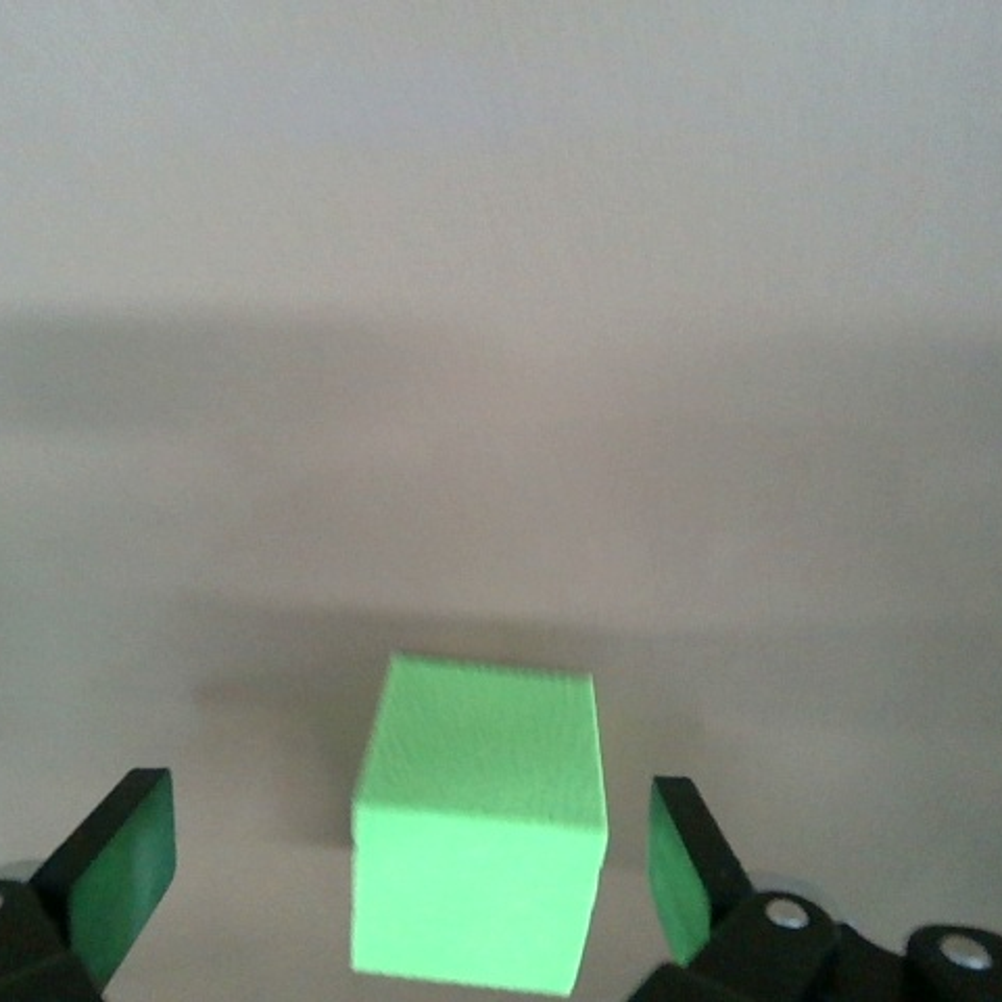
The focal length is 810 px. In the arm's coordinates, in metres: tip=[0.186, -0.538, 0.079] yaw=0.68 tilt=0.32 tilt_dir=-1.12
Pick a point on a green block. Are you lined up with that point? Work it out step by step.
Green block: pixel (479, 823)
Spot straight below the gripper: (412, 815)
Error right in the picture ≈ 0.014 m
Error up in the picture ≈ 0.006 m
Picture right, in the arm's axes = (cos(yaw), sin(yaw)) = (cos(0.68), sin(0.68)) = (0.778, 0.629)
Picture up, in the arm's axes = (-sin(yaw), cos(yaw)) = (-0.629, 0.778)
Move = error right × picture right + error up × picture up = 0.014 × (0.778, 0.629) + 0.006 × (-0.629, 0.778) = (0.007, 0.013) m
Goal = tip + move = (0.186, -0.538) + (0.007, 0.013) = (0.193, -0.525) m
Distance to move = √(0.007² + 0.013²) = 0.015 m
Lined up (within 0.02 m)? 0.015 < 0.02, so yes
